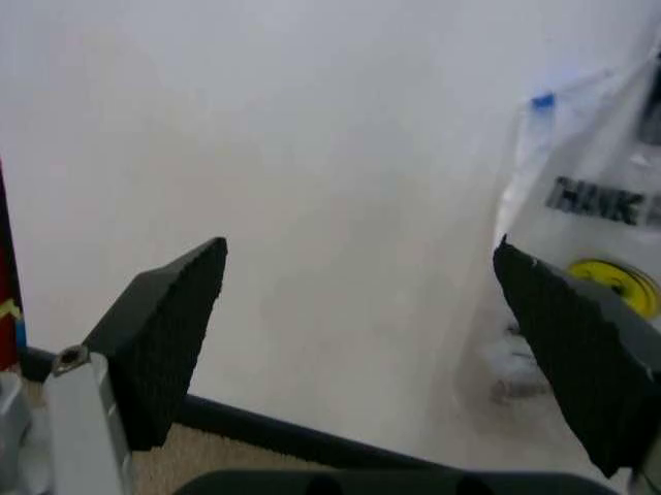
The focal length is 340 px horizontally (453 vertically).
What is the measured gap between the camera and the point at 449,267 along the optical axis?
1.499 feet

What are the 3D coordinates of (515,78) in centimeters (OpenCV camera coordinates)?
(21.1, -14.5, 38.2)

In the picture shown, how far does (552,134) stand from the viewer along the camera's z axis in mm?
374

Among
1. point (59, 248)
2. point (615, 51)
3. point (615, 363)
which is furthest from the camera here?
point (59, 248)

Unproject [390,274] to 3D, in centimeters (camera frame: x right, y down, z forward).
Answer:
(8.3, 2.8, 46.5)

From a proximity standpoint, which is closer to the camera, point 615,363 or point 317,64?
point 615,363

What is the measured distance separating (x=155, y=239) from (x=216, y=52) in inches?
8.34

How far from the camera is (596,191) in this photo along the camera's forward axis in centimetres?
39.0

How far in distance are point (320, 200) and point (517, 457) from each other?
0.462 meters

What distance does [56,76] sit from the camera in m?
0.407

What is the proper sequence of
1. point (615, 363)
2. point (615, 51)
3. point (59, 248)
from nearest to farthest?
1. point (615, 363)
2. point (615, 51)
3. point (59, 248)

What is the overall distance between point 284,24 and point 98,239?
0.344 metres

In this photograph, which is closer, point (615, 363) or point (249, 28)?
point (615, 363)

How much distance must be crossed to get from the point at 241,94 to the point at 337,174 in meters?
0.137

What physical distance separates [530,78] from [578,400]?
0.381 m

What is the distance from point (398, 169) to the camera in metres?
0.421

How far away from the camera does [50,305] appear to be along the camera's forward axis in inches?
19.99

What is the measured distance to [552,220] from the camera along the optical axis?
388mm

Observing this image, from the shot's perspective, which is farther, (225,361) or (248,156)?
(225,361)

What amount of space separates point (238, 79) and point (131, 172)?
0.175 metres

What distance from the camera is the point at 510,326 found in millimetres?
424

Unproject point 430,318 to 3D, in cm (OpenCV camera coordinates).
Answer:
(14.3, 7.6, 48.2)

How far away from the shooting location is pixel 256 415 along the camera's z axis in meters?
0.553
